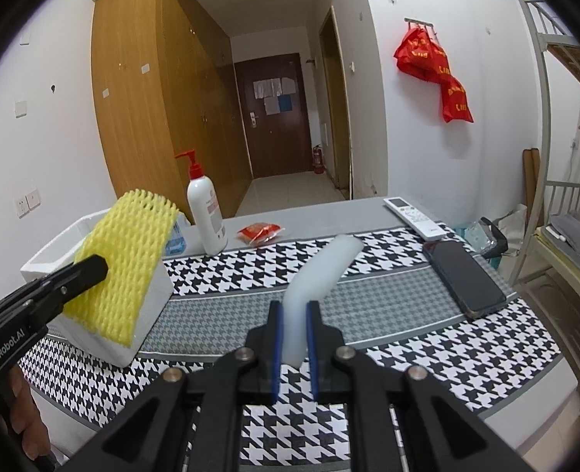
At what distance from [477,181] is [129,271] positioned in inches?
73.84

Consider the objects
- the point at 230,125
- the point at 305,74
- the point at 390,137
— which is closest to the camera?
the point at 390,137

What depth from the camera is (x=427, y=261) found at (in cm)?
32.9

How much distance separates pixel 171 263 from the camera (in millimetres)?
436

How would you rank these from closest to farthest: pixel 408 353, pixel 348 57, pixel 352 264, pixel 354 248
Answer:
pixel 354 248 → pixel 408 353 → pixel 352 264 → pixel 348 57

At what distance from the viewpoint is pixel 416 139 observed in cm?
116.4

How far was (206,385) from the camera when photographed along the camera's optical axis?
6.4 cm

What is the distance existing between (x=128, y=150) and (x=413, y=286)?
1719 millimetres

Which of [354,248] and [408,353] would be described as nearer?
[354,248]

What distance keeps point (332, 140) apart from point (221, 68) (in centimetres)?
172.0

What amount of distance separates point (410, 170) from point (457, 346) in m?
1.303

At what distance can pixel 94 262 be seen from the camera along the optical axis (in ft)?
0.379

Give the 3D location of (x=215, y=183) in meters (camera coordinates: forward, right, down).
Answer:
(2.068, -0.684, -0.484)

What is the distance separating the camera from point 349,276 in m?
0.333

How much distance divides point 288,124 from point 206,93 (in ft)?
6.114

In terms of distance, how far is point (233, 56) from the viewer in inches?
115.35

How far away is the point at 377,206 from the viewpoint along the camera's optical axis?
531 millimetres

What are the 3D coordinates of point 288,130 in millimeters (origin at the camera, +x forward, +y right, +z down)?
(3581, -29, -1710)

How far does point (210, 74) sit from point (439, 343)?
2.725m

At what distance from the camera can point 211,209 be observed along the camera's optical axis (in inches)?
16.19

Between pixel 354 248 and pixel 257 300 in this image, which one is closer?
pixel 354 248

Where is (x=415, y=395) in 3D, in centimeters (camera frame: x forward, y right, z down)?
(5.2, 3.8, 4.8)

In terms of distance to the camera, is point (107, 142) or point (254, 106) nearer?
point (107, 142)
